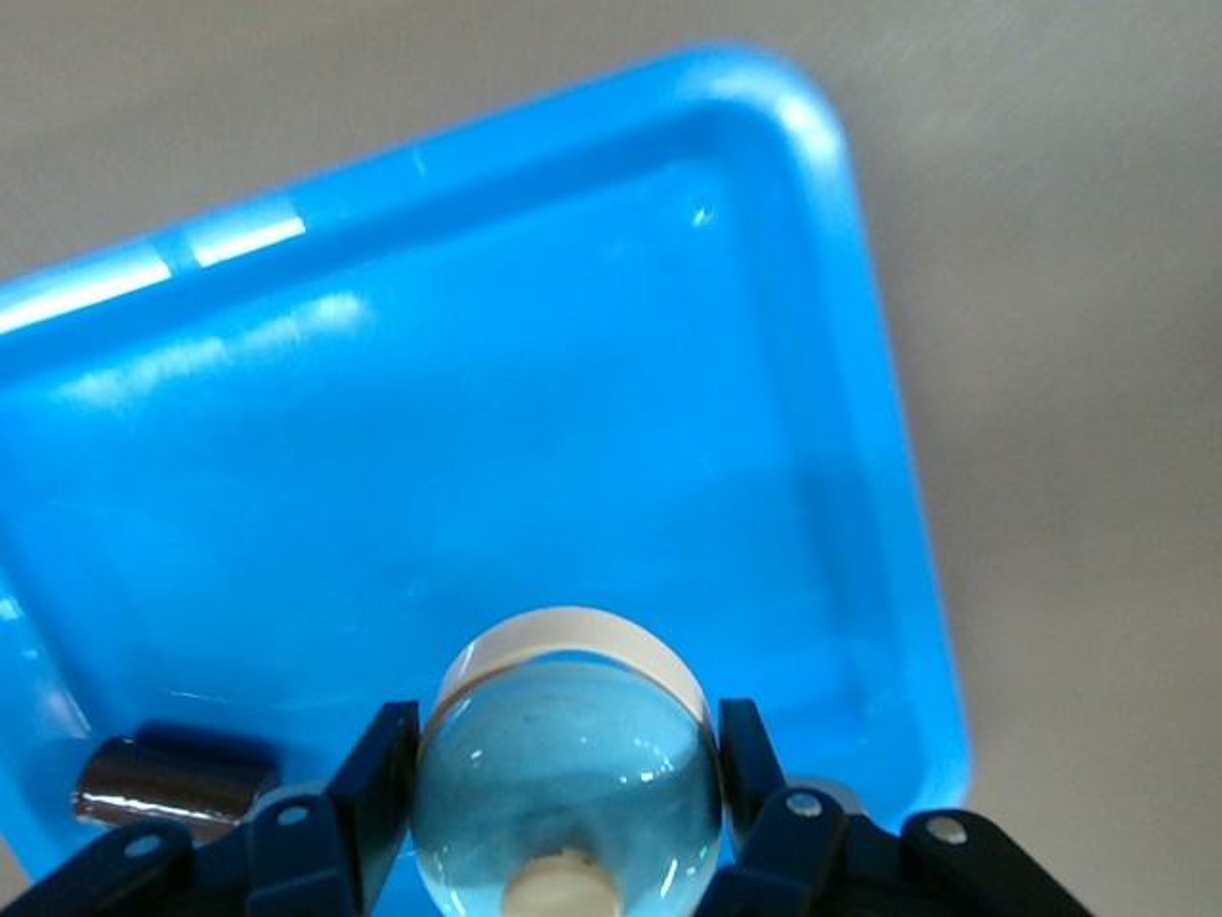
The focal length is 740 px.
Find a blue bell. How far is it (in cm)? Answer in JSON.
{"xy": [568, 767], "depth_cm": 12.0}
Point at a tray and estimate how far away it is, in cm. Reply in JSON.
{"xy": [575, 423], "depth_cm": 24.4}
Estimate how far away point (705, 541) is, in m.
0.255
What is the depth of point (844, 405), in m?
0.214
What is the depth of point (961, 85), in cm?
21.7
